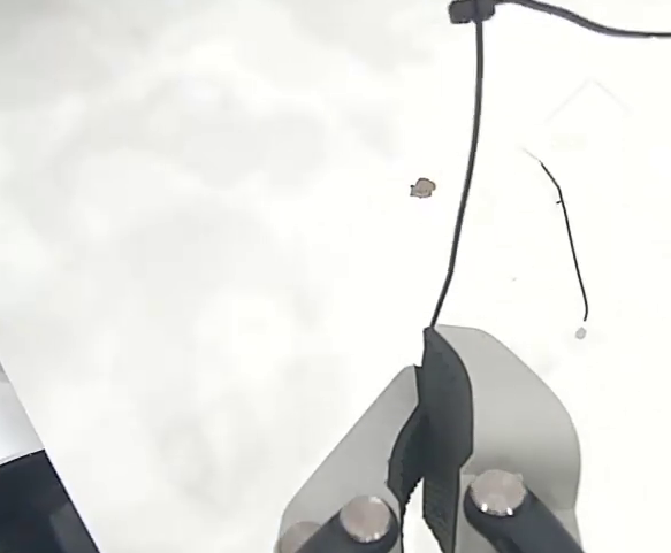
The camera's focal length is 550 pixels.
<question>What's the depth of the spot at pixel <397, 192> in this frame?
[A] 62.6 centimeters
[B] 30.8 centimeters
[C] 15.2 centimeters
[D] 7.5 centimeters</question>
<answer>[B]</answer>
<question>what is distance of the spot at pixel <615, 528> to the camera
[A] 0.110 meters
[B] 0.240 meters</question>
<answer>[B]</answer>
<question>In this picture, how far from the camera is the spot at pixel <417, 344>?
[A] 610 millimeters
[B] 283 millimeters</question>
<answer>[B]</answer>
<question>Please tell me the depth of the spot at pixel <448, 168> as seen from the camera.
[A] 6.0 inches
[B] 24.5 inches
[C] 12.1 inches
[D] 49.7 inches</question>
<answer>[C]</answer>
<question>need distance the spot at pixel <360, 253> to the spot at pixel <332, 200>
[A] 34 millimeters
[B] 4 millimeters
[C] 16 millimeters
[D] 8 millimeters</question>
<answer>[A]</answer>
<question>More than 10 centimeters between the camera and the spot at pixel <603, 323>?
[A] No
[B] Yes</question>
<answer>[B]</answer>
